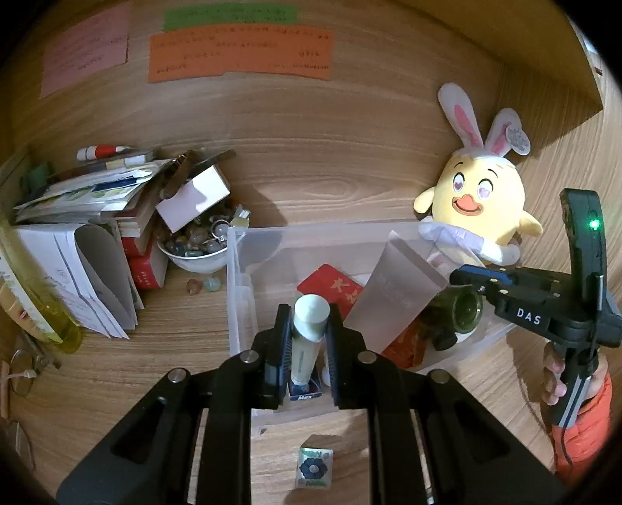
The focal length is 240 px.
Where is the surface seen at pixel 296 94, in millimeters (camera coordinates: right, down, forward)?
(-17, -182, 233)

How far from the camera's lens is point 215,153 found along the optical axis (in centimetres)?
25.2

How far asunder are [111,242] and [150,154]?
0.11 metres

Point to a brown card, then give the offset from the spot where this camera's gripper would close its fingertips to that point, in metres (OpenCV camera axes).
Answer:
(393, 295), offset (0.038, -0.015, -0.026)

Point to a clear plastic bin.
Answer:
[237, 295]

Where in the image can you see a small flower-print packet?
[314, 471]

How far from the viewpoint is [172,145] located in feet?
0.74

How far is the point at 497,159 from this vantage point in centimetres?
24.5

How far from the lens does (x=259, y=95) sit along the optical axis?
222 millimetres

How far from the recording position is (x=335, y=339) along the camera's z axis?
8.8 cm

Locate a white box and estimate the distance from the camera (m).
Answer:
(194, 194), 0.204 m

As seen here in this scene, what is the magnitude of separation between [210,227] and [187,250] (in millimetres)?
34

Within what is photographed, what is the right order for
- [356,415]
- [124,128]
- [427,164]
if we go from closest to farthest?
[356,415], [124,128], [427,164]

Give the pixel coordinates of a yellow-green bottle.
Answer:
[46, 310]

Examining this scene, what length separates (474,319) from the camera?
0.16 meters

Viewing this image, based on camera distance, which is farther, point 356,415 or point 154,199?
point 154,199

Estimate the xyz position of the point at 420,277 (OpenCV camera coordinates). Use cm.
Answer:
(4.5, 1.1, 9.2)

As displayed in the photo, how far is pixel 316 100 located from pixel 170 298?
283 mm

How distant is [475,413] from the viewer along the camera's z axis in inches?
1.75

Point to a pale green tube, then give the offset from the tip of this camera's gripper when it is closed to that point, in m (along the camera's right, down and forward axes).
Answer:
[306,330], offset (-0.002, 0.002, -0.023)

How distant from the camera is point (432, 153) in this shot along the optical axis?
13.07 inches

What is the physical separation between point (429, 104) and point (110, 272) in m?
0.44

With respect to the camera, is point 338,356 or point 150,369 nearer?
point 338,356
